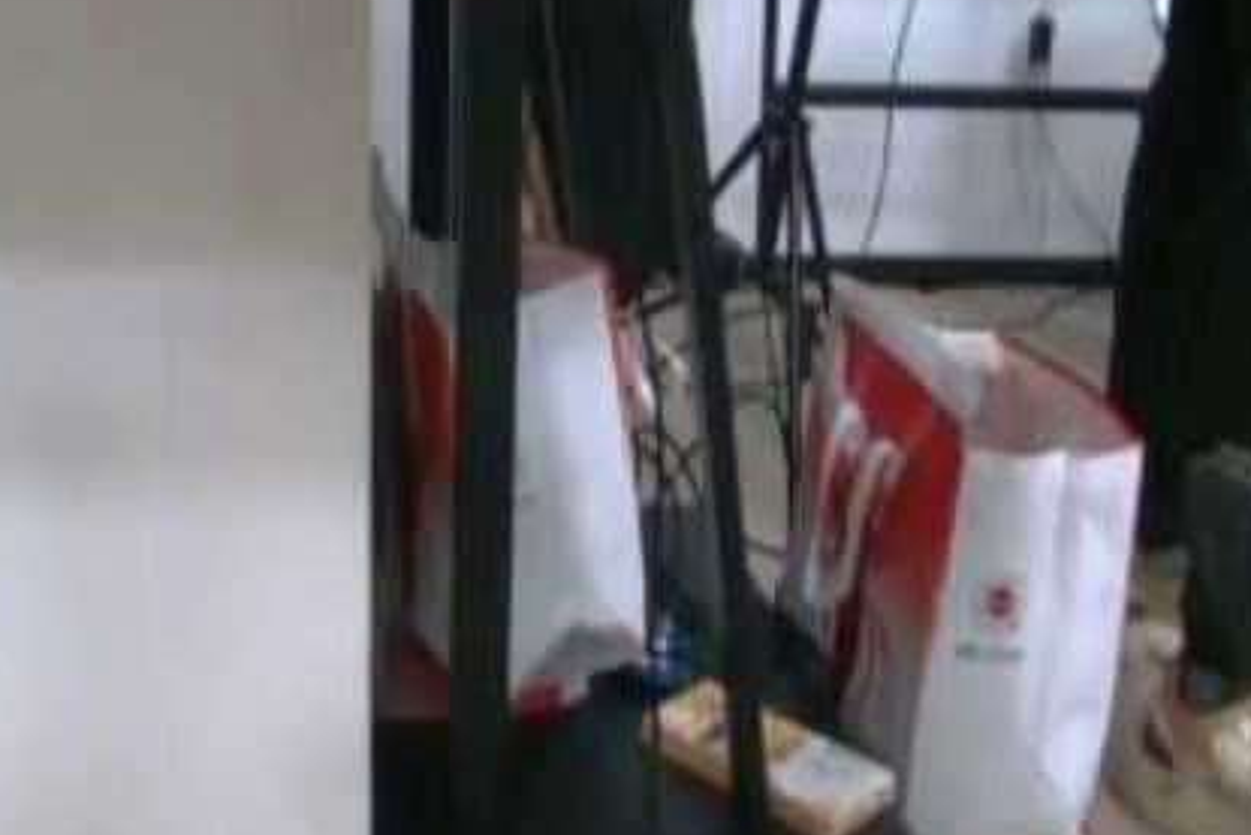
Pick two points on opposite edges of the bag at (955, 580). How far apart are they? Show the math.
Actual size ≈ 30.3 cm
Edges: (788, 557), (1122, 603)
Size in pixels = √((1122 − 788)² + (603 − 557)²) = 337 px
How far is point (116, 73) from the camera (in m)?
0.801
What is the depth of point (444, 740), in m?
1.177
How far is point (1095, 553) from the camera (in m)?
1.181
